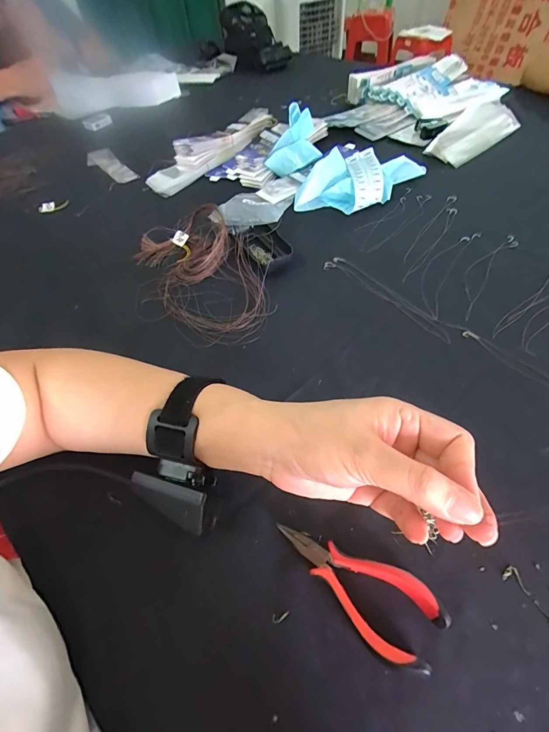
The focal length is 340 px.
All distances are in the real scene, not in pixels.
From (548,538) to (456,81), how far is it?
2.809 ft

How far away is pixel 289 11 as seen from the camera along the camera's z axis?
1.508m

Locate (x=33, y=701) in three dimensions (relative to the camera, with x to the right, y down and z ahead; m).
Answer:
(-0.118, 0.164, 0.168)

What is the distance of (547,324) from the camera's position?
0.359 meters

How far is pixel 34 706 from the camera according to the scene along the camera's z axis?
0.545 feet

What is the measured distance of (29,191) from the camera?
59.6 cm

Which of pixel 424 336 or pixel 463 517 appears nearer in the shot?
pixel 463 517

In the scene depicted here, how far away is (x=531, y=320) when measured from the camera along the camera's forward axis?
0.364 metres

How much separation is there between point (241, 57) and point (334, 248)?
0.791 metres

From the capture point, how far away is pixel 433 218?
1.584ft

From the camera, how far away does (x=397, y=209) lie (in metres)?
0.505

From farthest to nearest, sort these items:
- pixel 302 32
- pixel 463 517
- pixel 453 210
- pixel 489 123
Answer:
pixel 302 32
pixel 489 123
pixel 453 210
pixel 463 517

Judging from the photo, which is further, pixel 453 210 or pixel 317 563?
pixel 453 210

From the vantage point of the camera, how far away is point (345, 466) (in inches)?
7.20

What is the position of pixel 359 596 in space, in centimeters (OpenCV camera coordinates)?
(5.7, 15.4, 22.9)

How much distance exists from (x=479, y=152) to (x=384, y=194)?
0.231m

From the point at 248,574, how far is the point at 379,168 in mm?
530

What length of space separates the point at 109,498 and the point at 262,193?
0.468 meters

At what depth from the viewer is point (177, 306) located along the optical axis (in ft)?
1.336

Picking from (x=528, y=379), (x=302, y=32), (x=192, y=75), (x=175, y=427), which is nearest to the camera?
(x=175, y=427)

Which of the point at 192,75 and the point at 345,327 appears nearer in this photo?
the point at 345,327

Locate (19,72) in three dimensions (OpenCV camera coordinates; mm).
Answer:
(-520, -599, 701)

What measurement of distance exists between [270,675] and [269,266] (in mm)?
374
